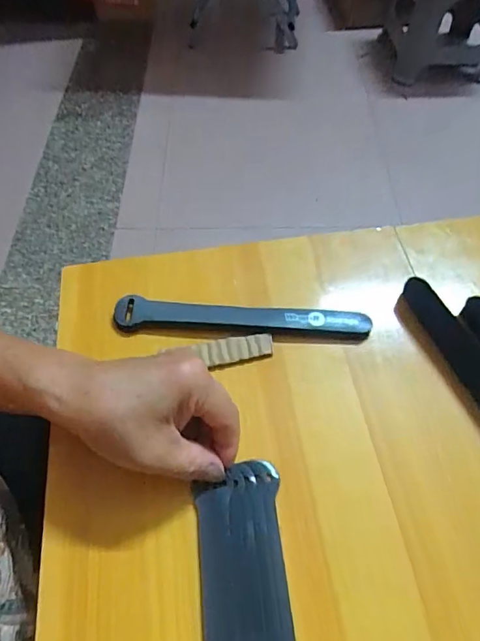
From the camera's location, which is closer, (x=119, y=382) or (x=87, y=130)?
(x=119, y=382)

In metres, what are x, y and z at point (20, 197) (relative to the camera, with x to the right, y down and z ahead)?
(-0.799, -0.447, 1.580)

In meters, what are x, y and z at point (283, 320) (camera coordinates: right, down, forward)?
(0.034, 0.000, 0.336)

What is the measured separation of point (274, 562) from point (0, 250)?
183.7 centimetres

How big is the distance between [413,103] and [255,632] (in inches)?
70.06

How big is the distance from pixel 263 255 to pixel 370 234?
101mm

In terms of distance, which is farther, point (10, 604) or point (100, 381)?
point (10, 604)

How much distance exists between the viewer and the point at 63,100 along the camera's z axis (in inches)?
52.22

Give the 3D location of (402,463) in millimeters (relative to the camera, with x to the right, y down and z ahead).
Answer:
(111, 97, 296)

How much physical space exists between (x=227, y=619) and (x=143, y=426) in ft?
0.40

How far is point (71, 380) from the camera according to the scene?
24.4 cm

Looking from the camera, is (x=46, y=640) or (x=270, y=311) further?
(x=270, y=311)

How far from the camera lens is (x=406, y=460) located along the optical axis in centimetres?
29.6

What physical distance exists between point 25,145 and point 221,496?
1.54 m

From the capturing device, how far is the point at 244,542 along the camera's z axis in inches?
10.48

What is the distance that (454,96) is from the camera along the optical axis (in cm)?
162.0

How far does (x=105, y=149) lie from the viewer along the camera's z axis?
4.206 ft

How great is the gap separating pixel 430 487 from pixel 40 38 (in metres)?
1.87

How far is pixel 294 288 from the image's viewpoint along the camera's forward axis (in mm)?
410

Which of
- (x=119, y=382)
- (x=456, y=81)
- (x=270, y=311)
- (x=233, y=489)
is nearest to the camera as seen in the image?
(x=119, y=382)

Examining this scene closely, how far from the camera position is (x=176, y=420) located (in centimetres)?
24.5

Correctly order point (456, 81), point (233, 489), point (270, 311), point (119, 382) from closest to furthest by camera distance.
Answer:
1. point (119, 382)
2. point (233, 489)
3. point (270, 311)
4. point (456, 81)

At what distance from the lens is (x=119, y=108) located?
137.0cm
